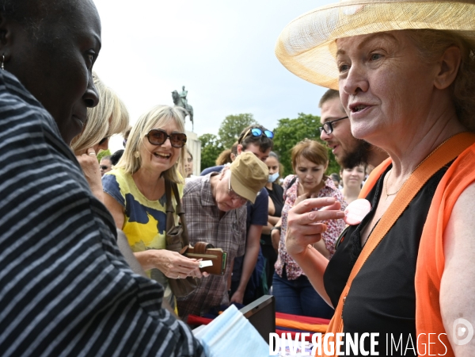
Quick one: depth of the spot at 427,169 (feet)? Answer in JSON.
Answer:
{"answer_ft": 4.7}
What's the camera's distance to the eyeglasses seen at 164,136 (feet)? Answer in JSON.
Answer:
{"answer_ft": 7.2}
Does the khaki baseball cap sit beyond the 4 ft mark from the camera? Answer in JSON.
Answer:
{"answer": true}
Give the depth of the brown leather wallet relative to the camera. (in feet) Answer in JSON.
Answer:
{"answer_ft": 6.8}
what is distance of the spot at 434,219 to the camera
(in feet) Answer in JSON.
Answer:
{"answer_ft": 4.3}
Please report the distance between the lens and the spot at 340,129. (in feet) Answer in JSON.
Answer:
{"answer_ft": 6.9}
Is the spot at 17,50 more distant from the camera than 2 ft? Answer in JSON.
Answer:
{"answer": true}
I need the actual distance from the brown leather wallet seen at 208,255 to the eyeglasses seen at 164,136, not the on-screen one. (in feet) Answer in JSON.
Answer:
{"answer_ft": 1.5}
